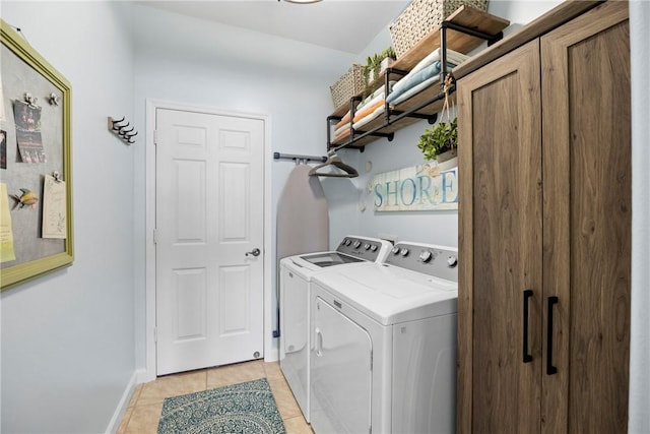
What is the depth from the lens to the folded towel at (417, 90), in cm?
156.5
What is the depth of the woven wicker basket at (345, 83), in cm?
240.8
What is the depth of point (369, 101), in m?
2.021
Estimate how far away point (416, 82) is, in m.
1.526
